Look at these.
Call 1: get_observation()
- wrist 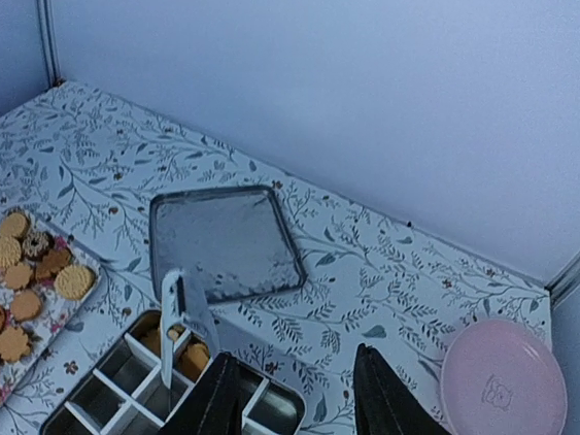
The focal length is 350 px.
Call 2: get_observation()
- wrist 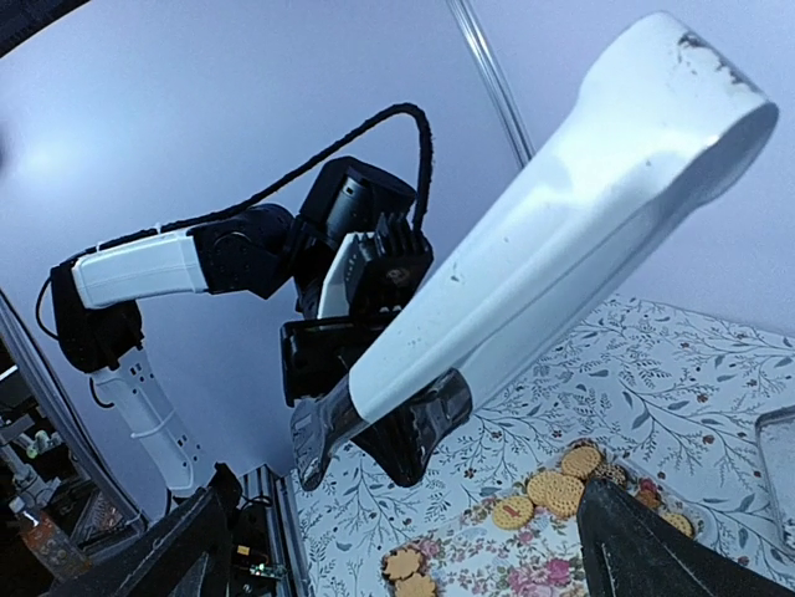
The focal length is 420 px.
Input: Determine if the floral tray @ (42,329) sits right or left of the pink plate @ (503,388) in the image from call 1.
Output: left
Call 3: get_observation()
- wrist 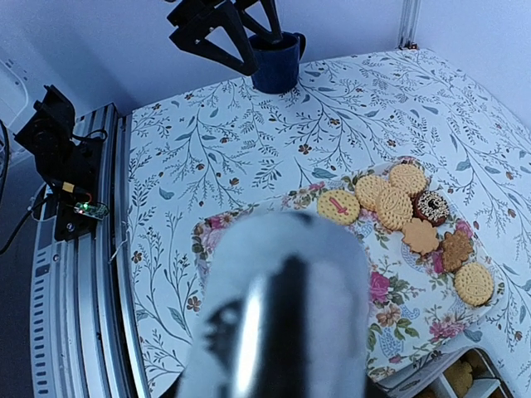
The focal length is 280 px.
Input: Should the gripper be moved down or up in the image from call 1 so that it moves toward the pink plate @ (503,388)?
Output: down
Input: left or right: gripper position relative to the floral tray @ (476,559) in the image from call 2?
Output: left
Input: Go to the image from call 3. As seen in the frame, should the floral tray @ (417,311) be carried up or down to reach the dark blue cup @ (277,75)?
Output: up
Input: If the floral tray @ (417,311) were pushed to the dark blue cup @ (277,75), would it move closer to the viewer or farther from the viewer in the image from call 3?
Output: farther
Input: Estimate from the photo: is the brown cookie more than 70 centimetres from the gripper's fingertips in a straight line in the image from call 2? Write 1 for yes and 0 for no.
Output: 0
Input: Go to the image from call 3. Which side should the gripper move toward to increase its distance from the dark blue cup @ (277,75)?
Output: left
